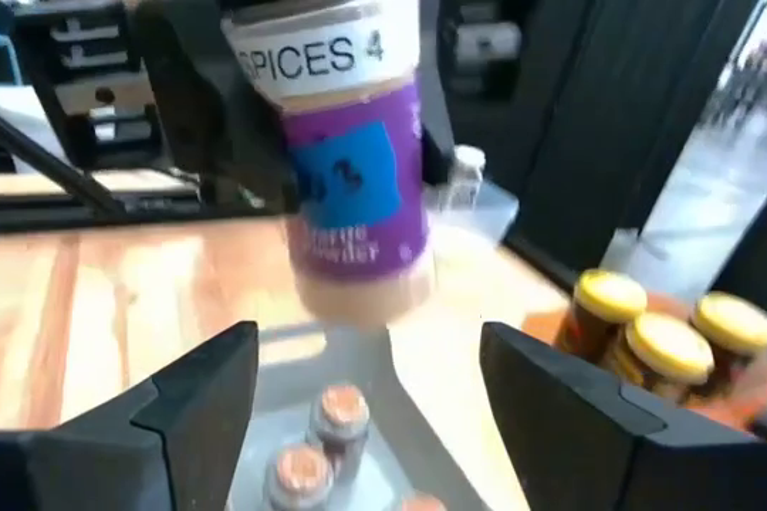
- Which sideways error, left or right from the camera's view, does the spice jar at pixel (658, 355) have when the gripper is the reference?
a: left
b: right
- b: right
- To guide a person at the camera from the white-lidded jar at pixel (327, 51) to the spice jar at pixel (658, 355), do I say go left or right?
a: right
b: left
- a: right
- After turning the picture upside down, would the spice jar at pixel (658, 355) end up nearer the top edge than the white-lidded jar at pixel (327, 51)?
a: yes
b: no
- a: yes
